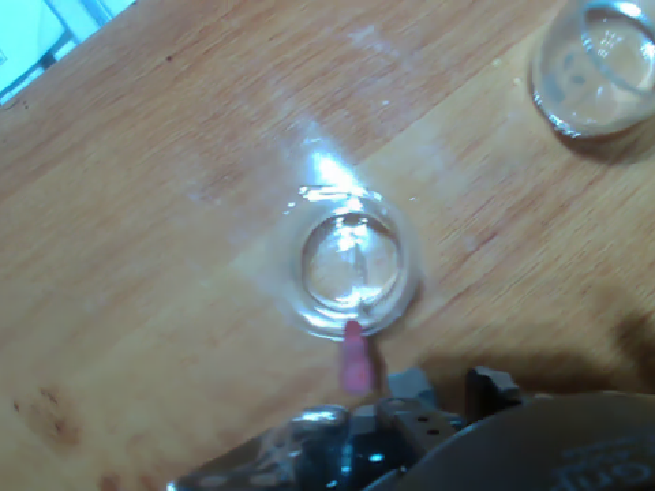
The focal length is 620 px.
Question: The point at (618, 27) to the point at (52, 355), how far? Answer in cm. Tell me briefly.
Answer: My estimate is 41.4 centimeters.

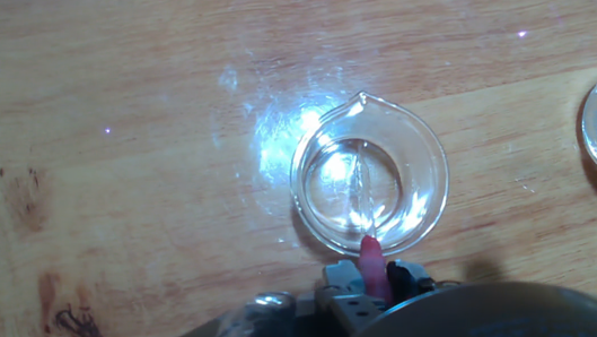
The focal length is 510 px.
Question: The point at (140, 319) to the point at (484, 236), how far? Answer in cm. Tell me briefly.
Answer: My estimate is 21.7 centimeters.

